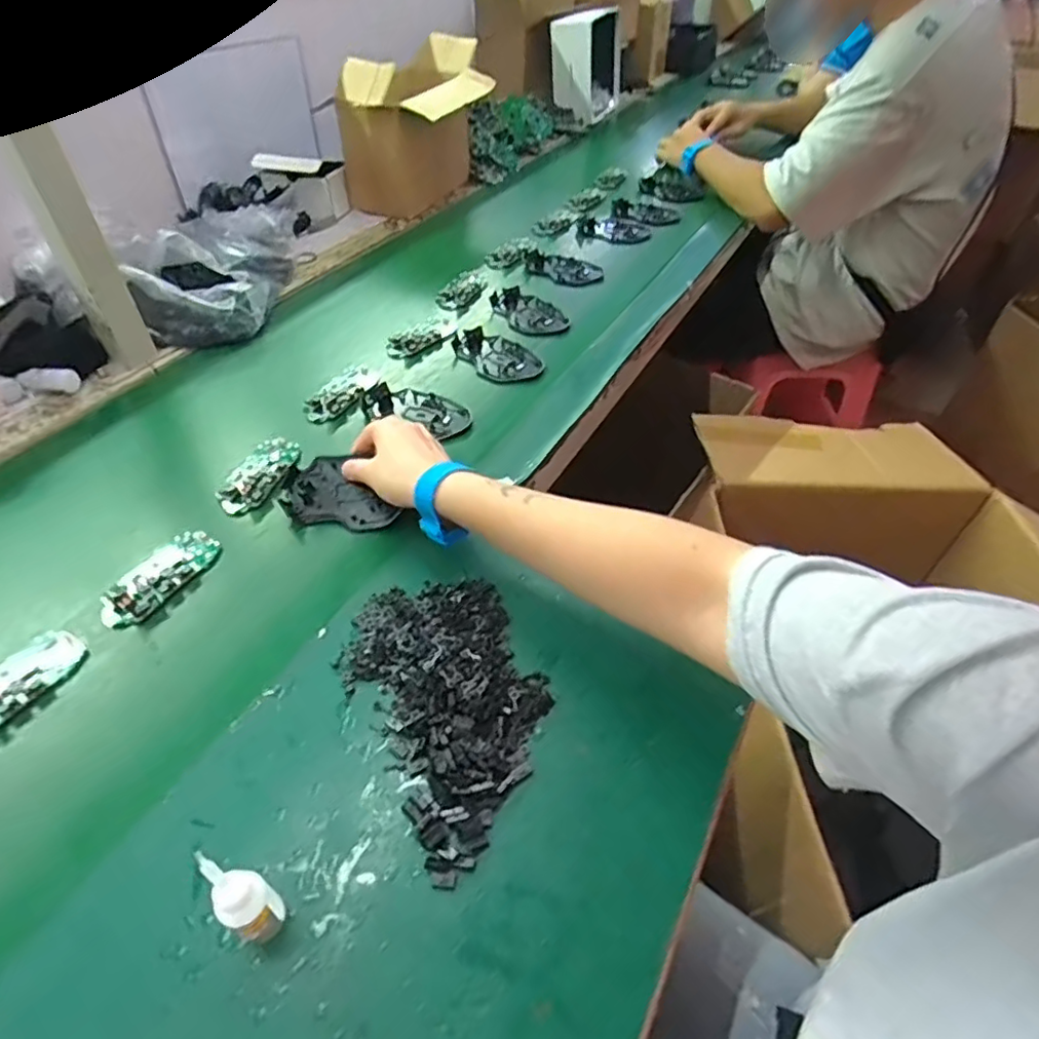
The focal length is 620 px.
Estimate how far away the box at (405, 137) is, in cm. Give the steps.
Opposite edges: (430, 35), (430, 210)
Actual size ≈ 29.2 cm
Apparent size = 210 - 35 = 175 px
Distance from the camera = focal length × actual size / apparent size = 620 × 29.2 / 175 = 103.5 cm
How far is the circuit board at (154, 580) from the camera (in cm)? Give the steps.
Opposite edges: (102, 625), (209, 535)
Actual size ≈ 11.3 cm
Apparent size = √((209 - 102)² + (625 - 535)²) = 140 px
Distance from the camera = focal length × actual size / apparent size = 620 × 11.3 / 140 = 50.0 cm
